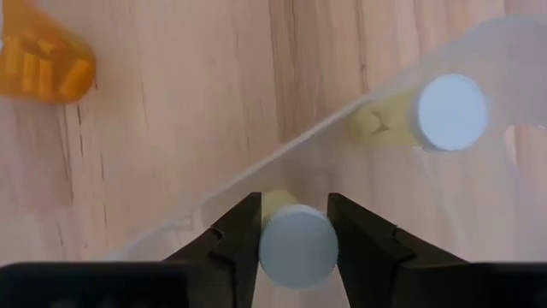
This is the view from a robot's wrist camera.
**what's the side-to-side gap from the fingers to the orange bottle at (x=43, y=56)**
left 11.0 cm

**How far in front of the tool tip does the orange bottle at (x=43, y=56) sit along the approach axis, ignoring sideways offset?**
3.2 cm

